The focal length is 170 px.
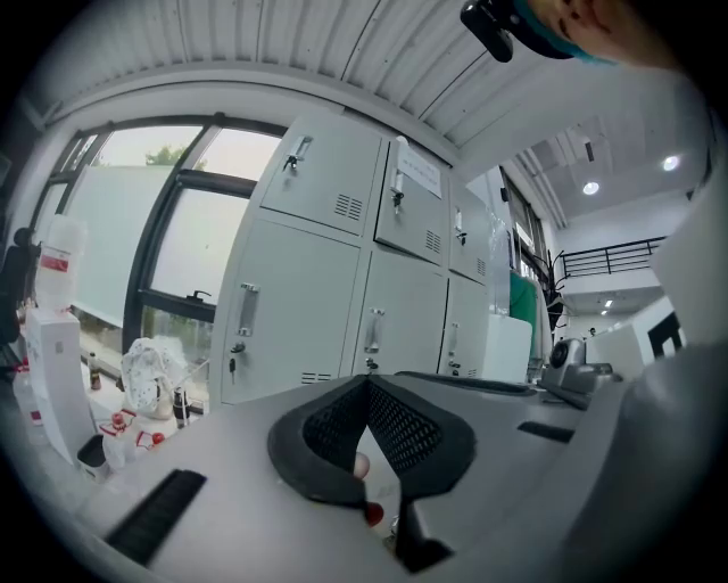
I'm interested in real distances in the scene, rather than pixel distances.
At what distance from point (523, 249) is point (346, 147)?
3.802 metres

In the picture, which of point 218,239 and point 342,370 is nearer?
point 342,370

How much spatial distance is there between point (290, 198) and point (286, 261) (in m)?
0.159

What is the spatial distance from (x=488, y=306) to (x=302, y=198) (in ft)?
2.596

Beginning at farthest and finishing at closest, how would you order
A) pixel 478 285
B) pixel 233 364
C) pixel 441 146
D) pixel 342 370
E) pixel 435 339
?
pixel 441 146 → pixel 478 285 → pixel 435 339 → pixel 342 370 → pixel 233 364

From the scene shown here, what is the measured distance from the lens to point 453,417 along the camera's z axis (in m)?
0.058

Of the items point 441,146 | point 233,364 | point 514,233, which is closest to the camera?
point 233,364

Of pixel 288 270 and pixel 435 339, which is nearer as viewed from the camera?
pixel 288 270

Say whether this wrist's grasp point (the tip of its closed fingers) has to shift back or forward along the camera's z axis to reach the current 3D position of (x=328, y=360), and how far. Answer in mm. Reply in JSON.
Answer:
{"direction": "forward", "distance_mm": 264}

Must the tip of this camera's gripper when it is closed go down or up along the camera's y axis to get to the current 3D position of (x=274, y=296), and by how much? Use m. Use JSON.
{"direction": "up", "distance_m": 0.039}

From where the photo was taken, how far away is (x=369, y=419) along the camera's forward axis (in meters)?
0.096

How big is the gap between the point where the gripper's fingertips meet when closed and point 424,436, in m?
0.056

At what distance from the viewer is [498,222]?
92.4 centimetres

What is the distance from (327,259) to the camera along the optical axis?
15.51 inches

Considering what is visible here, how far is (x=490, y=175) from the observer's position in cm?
177.3

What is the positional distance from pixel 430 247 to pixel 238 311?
550 mm

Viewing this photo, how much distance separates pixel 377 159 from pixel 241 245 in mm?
475

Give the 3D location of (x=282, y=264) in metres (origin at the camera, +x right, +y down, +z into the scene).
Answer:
(-0.182, -0.056, 0.353)

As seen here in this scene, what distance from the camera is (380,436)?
8.3 centimetres

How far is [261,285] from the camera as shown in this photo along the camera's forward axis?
33.2cm

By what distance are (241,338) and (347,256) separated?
30.2cm

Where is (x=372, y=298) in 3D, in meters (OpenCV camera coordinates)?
(0.017, 0.022, 0.428)

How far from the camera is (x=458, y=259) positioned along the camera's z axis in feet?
1.887

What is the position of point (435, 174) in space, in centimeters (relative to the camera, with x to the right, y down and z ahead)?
(27.4, -45.5, 57.5)

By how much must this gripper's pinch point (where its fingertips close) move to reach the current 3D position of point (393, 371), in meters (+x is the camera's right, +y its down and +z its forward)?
(0.065, 0.165, 0.320)

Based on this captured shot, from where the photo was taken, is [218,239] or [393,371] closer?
[393,371]

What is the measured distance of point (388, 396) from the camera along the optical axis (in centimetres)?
8.5
